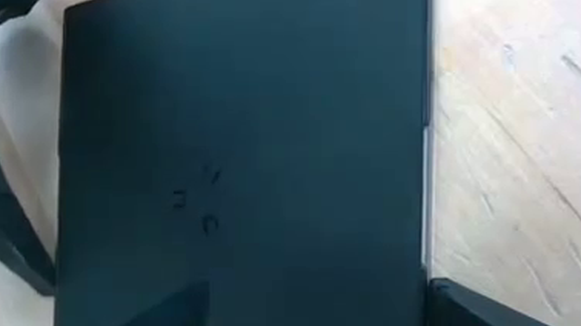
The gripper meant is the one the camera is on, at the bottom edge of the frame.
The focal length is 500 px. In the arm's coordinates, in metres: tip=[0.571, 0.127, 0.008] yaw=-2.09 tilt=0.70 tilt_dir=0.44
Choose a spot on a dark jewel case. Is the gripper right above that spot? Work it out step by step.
Dark jewel case: at (237, 211)
Where the gripper would land: (358, 303)
Error right in the picture ≈ -0.037 m
Error up in the picture ≈ 0.023 m
Picture right, in the arm's axes = (cos(yaw), sin(yaw)) = (cos(-2.09), sin(-2.09)) = (-0.496, -0.868)
Picture up, in the arm's axes = (-sin(yaw), cos(yaw)) = (0.868, -0.496)
Move = error right × picture right + error up × picture up = -0.037 × (-0.496, -0.868) + 0.023 × (0.868, -0.496) = (0.038, 0.021) m
New position = tip + move = (0.571, 0.127) + (0.038, 0.021) = (0.609, 0.148) m
Length of the move = √(0.038² + 0.021²) = 0.043 m
Lined up (within 0.02 m)? 0.043 ≥ 0.02, so no
